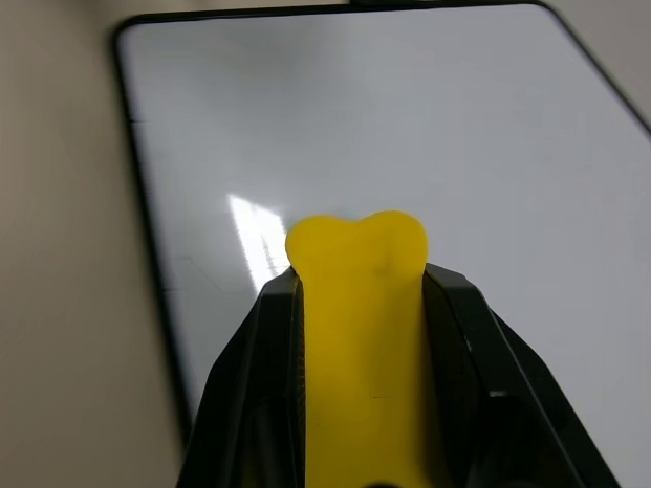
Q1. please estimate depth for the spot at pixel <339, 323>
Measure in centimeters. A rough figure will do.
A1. approx. 9 centimeters

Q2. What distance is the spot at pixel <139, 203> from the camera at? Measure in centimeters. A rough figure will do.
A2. approx. 11 centimeters

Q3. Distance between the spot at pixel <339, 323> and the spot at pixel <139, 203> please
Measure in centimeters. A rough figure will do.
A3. approx. 7 centimeters

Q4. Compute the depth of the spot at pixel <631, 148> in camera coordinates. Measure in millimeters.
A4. approx. 165 millimeters

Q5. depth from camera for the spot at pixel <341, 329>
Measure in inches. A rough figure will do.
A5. approx. 3 inches

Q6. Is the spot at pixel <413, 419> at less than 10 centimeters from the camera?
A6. yes

